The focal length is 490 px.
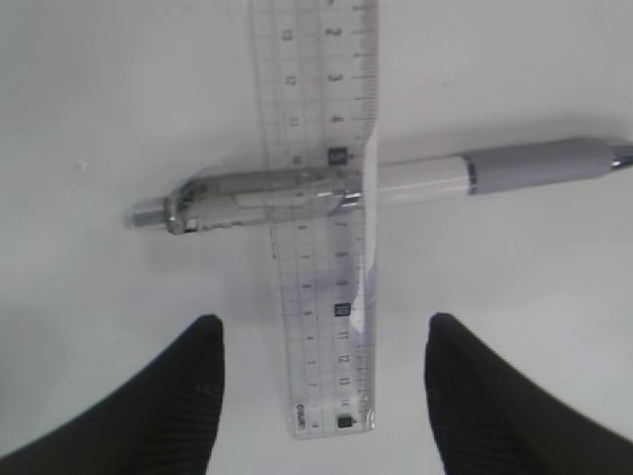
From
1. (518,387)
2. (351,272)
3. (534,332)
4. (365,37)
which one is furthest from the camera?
(534,332)

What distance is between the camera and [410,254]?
14.8 centimetres

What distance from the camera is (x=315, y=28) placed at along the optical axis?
11.9 centimetres

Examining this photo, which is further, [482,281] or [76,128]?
[482,281]

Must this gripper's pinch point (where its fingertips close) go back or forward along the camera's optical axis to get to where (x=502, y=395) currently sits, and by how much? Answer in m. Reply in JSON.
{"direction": "back", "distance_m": 0.039}

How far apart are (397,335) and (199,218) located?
0.075 m

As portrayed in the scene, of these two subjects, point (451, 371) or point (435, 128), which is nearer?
point (451, 371)

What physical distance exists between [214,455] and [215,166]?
106 millimetres

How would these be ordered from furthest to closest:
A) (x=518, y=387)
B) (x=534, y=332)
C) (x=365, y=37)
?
(x=534, y=332)
(x=365, y=37)
(x=518, y=387)

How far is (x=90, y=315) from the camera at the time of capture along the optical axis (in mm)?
147

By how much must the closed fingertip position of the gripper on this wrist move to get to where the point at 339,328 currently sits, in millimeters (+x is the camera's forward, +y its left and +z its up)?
(32, -5, -1)

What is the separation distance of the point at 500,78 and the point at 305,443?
5.33 inches

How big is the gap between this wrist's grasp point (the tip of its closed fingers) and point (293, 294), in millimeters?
30

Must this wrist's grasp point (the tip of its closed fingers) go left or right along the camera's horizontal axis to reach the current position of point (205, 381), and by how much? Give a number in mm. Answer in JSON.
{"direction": "left", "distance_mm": 26}

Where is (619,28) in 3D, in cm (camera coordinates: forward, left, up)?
(12.7, -7.9, 5.0)

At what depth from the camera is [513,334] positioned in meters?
0.163

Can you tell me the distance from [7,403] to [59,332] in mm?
33

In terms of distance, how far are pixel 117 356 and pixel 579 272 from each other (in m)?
0.148

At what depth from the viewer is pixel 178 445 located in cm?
8.6

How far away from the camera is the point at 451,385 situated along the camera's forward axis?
0.100 m

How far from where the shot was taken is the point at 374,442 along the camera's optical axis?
0.578 ft

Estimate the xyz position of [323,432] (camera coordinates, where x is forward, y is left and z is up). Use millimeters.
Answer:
(172, -2, -74)

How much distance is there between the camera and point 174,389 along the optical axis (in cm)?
8.5

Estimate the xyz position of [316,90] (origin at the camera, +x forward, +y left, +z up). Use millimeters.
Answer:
(121, 0, 33)

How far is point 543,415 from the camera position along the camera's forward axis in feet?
0.249

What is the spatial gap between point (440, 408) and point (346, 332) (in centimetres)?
4.9
